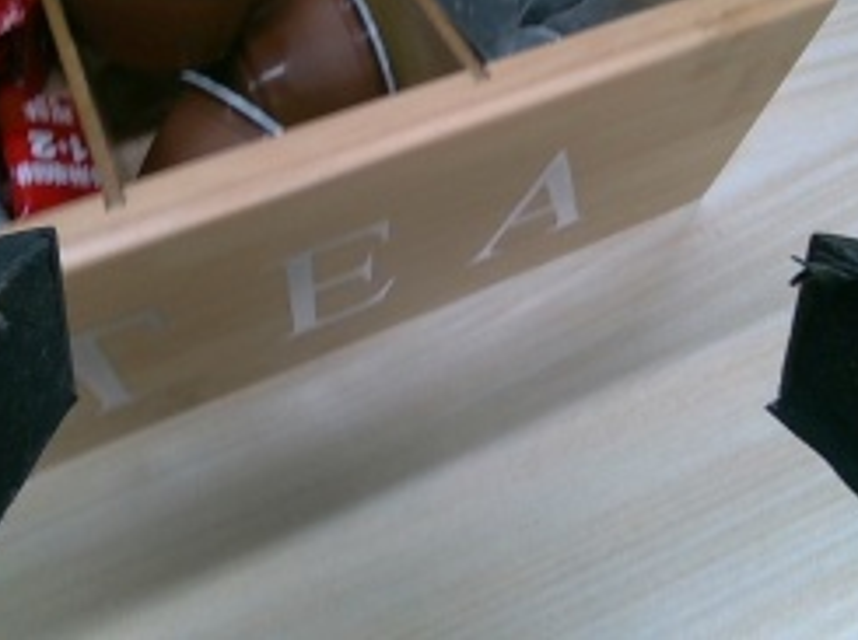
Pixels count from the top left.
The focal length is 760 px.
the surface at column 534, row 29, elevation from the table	4.7 cm
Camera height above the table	17.9 cm
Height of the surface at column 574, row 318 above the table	0.0 cm
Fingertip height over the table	8.0 cm
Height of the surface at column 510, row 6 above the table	5.5 cm
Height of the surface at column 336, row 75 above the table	5.0 cm
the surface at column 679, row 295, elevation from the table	0.0 cm
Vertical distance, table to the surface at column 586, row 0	5.0 cm
